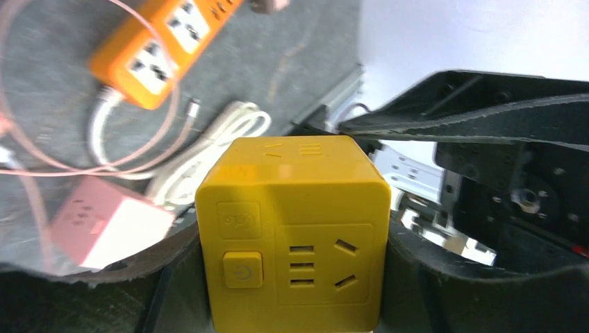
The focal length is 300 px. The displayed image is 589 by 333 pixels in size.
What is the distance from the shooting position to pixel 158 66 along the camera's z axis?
0.248 metres

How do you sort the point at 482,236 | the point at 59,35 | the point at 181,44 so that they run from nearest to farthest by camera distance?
the point at 482,236 < the point at 59,35 < the point at 181,44

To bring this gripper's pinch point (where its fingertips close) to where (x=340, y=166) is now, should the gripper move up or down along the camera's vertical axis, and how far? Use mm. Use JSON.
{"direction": "up", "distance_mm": 19}

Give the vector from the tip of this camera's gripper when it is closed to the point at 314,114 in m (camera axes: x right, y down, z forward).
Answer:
(0.033, -0.124, 0.446)

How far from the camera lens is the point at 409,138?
13.8 centimetres

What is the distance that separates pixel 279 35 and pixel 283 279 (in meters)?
0.401

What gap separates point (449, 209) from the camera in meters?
0.200

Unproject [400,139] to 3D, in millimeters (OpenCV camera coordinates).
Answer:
(47, -13, 138)

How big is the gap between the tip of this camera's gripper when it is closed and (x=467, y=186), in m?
0.117

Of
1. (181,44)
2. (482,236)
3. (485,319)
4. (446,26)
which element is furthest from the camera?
(446,26)

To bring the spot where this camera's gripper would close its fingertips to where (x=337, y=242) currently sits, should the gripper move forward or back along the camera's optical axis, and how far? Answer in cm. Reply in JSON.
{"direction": "back", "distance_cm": 5.7}

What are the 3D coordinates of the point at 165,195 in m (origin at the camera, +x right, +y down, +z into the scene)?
(-0.138, 0.029, 0.309)

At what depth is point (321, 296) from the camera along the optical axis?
3.78 inches

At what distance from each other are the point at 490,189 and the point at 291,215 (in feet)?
0.493

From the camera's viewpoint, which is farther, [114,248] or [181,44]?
[181,44]

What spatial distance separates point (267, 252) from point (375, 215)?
35mm

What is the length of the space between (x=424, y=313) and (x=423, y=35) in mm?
702

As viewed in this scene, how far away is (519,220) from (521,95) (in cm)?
7.1

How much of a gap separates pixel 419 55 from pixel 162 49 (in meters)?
0.594

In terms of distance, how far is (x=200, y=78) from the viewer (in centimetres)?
32.8

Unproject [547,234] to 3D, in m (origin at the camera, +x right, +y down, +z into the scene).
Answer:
(0.128, 0.035, 0.154)

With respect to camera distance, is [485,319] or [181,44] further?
[181,44]

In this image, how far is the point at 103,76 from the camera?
0.227 metres

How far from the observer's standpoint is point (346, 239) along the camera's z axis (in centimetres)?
9.1

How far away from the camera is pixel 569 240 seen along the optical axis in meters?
0.148

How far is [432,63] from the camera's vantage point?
667mm

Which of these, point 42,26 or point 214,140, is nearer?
point 42,26
